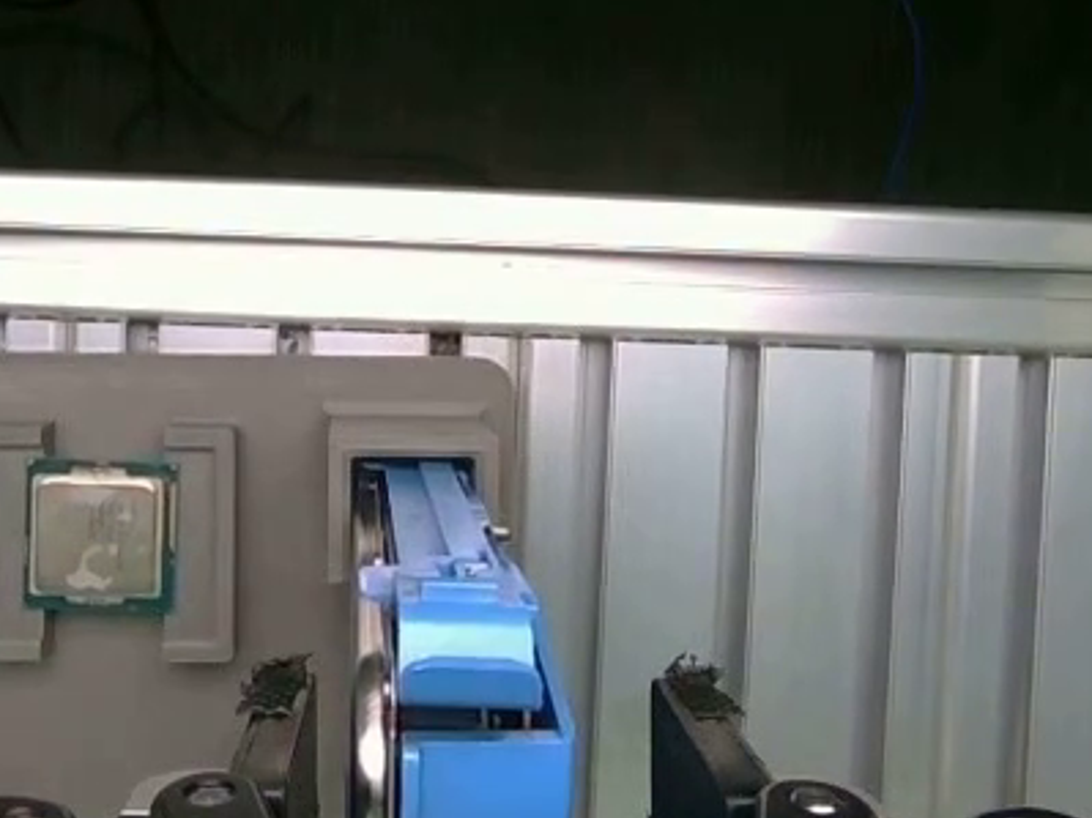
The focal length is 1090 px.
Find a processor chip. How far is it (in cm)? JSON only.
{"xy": [102, 534], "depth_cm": 26.2}
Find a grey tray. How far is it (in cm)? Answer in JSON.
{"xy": [255, 403], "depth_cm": 27.4}
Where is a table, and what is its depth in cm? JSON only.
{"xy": [882, 529], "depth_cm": 28.7}
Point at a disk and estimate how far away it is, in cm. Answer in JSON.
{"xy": [472, 786], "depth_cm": 12.6}
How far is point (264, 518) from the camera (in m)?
0.274
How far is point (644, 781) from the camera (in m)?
0.286
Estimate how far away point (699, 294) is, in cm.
28.4
